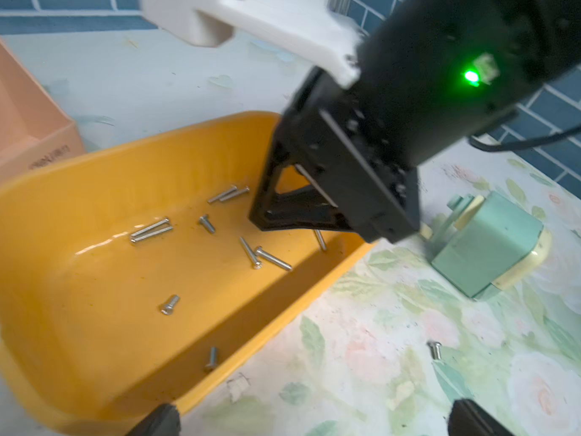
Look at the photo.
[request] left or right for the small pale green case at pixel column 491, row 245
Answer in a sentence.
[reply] Measured against the claw, the small pale green case at pixel column 491, row 245 lies right.
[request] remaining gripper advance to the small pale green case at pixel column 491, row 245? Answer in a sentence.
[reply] The forward distance from the fingertips along the gripper's axis to the small pale green case at pixel column 491, row 245 is 15.9cm.
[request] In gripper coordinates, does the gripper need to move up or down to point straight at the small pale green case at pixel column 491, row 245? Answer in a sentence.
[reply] To aim directly at the small pale green case at pixel column 491, row 245, the end effector must shift, in its own frame, down.
